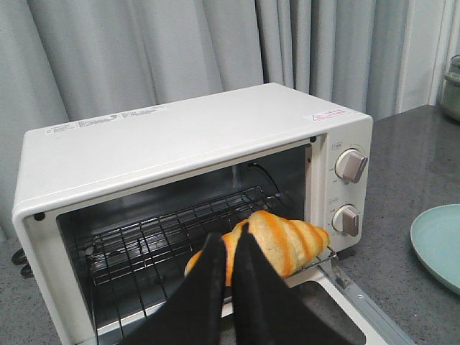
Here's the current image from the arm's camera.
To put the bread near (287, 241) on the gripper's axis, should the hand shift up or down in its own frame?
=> down
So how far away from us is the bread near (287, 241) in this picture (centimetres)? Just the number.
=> 34.0
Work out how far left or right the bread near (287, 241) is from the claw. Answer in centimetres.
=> 5.8 to the right
